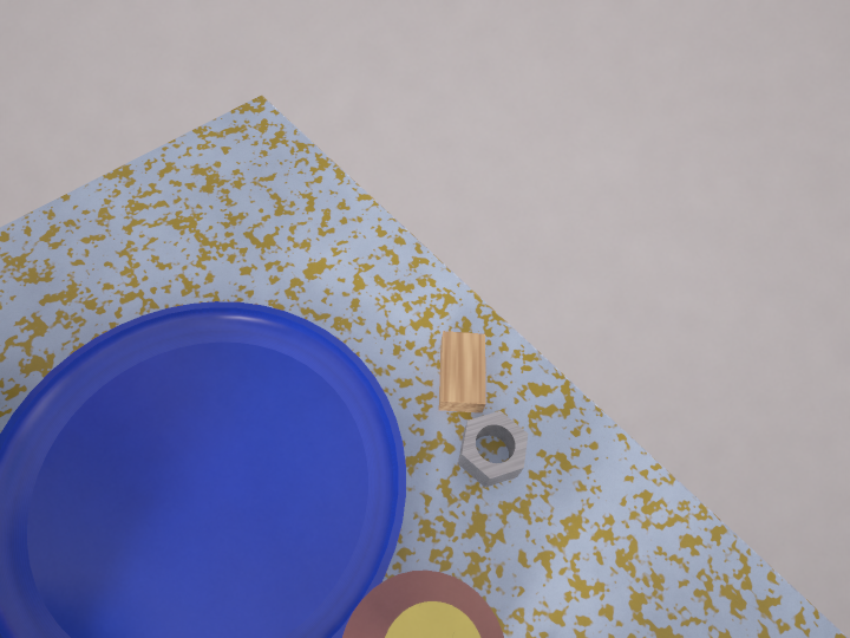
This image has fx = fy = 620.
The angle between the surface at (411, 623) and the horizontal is 0 deg.
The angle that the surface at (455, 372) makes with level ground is 0 deg.
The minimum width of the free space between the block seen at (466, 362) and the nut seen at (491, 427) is 0.007 m.
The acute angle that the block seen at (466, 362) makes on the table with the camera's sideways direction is 88 deg.
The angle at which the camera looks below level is 60 deg.
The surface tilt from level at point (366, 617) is 56 deg.
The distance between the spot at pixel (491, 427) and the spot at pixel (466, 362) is 0.039 m.
